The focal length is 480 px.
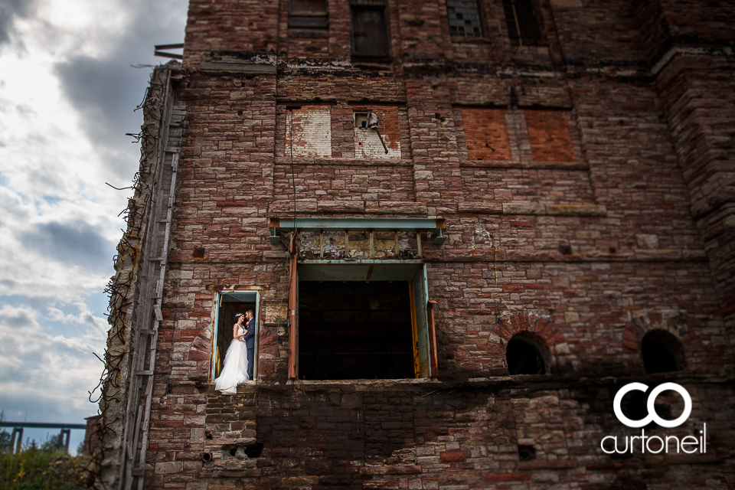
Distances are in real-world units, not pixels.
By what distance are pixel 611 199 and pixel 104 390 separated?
369 inches

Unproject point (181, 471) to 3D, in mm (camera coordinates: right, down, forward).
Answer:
(-2729, 3311, 7023)

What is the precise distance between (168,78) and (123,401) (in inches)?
231

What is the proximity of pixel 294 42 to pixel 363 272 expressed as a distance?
538 cm

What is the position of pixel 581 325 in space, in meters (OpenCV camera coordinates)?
(3.71, 1.40, 8.32)

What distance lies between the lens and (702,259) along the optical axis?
8.88 m

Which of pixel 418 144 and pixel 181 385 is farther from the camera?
pixel 418 144

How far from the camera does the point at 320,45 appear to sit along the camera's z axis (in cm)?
1034

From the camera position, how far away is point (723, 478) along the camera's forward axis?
7473 millimetres

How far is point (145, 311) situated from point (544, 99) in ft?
28.5

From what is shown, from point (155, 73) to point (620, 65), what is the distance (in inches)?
378

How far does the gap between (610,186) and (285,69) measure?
272 inches

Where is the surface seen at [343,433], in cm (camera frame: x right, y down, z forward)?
(-36, 286, 726)

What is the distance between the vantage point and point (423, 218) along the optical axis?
808 centimetres

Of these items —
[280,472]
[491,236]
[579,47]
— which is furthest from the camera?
[579,47]

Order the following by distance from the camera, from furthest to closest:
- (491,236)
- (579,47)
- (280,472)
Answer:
(579,47)
(491,236)
(280,472)

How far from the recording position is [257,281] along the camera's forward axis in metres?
8.18

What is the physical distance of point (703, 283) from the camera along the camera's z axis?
8.74 meters

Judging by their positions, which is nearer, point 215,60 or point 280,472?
point 280,472

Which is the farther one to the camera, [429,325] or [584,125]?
[584,125]

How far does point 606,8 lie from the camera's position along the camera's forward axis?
36.0ft

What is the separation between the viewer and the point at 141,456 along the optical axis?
705 centimetres

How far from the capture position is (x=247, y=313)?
8047 mm
